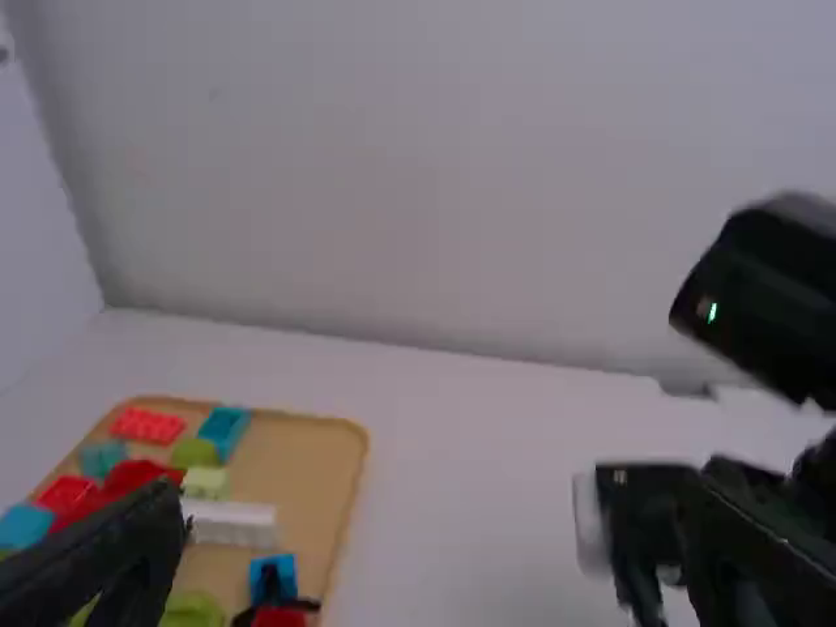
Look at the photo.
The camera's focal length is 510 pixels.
Laterally, the small blue block at pixel (x=24, y=523) lies away from the gripper tips by 12.0 inches left.
Seen from the camera, the small blue block at pixel (x=24, y=523) lies at a depth of 15.0 inches.
In the gripper's camera frame, the direction toward the small blue block at pixel (x=24, y=523) is down.
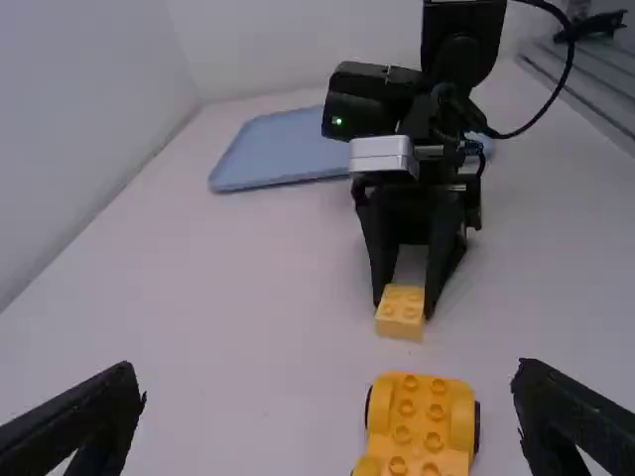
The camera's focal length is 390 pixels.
Laterally, the studded yellow car lies away from the gripper tips by 2.1 inches right.
Seen from the camera, the studded yellow car lies at a depth of 8.3 inches.
In the gripper's camera frame, the direction toward the studded yellow car is down.
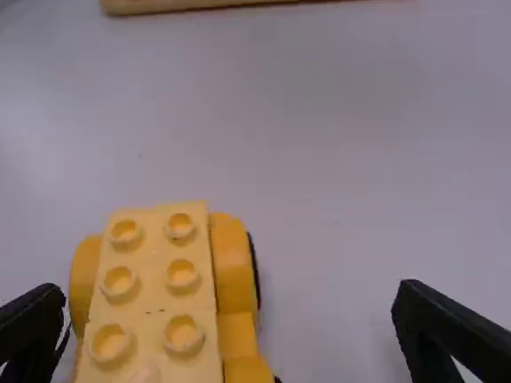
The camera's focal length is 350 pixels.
Seen from the camera, the gripped yellow block at pixel (x=236, y=327) lies at a depth of 3.9 inches.
In the gripper's camera frame, the direction toward the gripped yellow block at pixel (x=236, y=327) is down.
